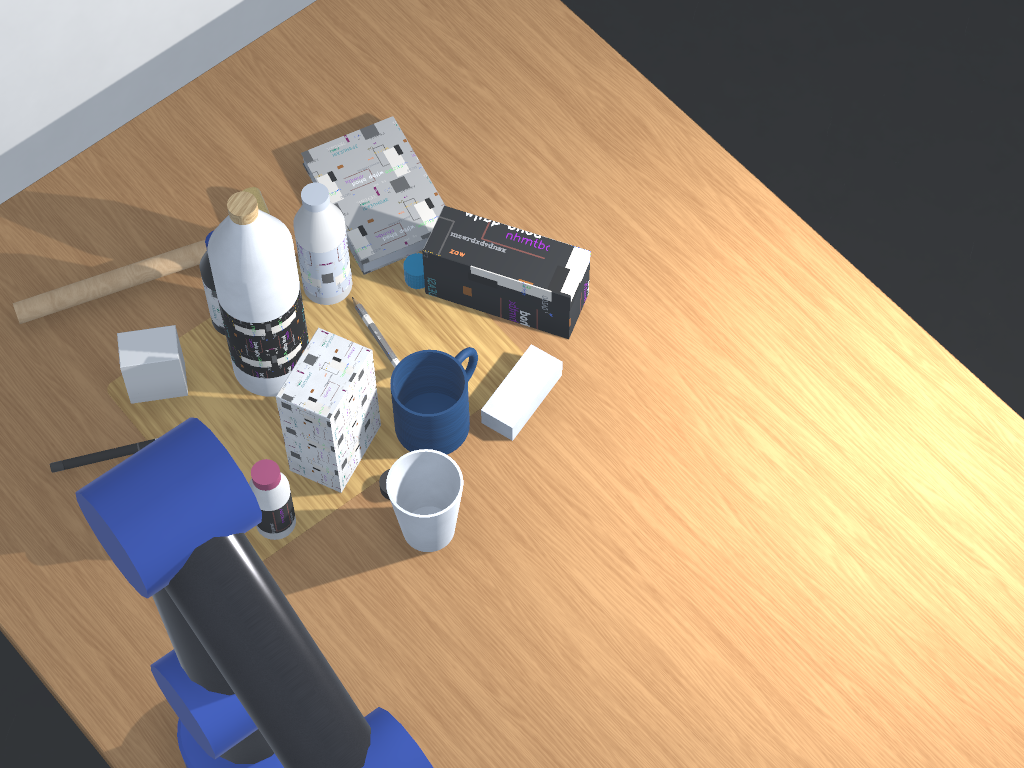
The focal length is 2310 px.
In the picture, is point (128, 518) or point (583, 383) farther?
point (583, 383)

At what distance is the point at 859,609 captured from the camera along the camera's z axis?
2425 millimetres

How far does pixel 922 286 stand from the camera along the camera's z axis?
354.7 cm

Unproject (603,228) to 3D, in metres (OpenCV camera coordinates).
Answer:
(0.106, -0.179, 2.668)

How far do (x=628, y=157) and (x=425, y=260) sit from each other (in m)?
0.31

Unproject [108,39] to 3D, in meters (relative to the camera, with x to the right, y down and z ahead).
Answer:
(-0.483, -0.412, 2.768)

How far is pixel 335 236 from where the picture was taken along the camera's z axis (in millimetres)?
2513

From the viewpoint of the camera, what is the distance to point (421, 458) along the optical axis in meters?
2.41

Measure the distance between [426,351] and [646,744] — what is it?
1.572ft

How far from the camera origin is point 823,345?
2587 mm

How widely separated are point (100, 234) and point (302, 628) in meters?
0.82

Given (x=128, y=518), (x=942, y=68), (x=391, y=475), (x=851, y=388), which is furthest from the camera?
(x=942, y=68)

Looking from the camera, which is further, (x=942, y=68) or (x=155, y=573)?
(x=942, y=68)

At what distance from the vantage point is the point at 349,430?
243.5 centimetres

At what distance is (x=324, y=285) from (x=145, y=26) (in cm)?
45.4

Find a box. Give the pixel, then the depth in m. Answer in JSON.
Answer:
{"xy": [152, 364], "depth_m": 2.492}

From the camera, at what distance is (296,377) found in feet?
7.82

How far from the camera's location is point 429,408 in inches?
100.19
